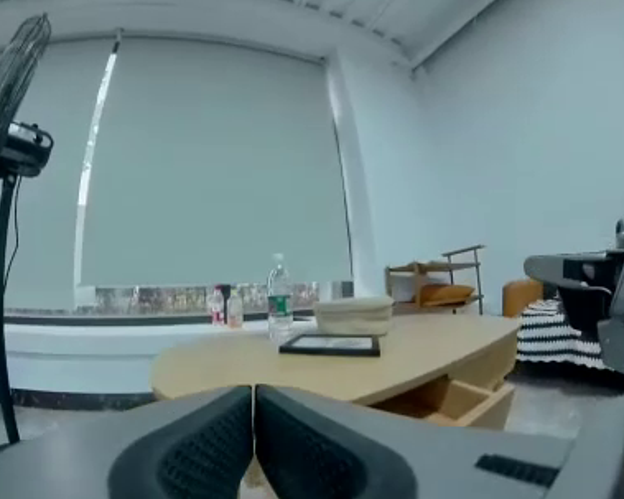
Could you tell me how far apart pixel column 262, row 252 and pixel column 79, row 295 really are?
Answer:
roughly 1.19 m
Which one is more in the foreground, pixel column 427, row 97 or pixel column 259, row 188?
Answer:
I'd say pixel column 259, row 188.
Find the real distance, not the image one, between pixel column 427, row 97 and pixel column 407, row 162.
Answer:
Best guess: 1.12 m.
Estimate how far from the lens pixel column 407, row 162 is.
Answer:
Maybe 2.14 m.
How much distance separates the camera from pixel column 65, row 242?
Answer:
1.01 m or so.
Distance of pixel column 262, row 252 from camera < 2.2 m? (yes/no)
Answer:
yes
